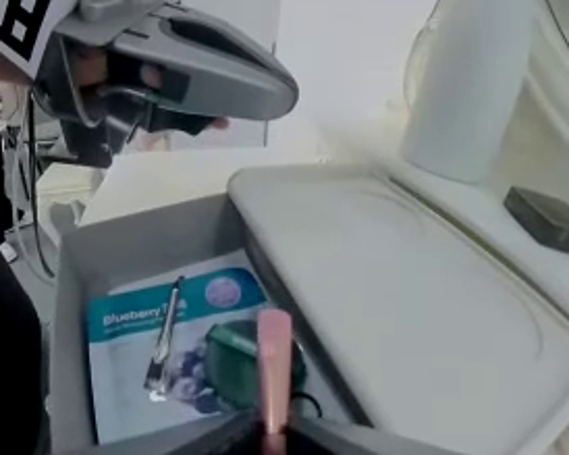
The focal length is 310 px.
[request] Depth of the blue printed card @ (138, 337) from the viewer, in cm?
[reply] The blue printed card @ (138, 337) sits about 16.4 cm away.
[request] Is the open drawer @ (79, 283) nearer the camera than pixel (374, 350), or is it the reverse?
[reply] The nearer one is pixel (374, 350).
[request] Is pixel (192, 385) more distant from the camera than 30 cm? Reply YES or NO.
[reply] NO.
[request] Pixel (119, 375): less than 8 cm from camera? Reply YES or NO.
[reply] NO.
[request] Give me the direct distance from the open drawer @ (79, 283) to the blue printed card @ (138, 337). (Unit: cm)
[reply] Around 6.5 cm.
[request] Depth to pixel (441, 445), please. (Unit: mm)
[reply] The camera is 86 mm from pixel (441, 445).
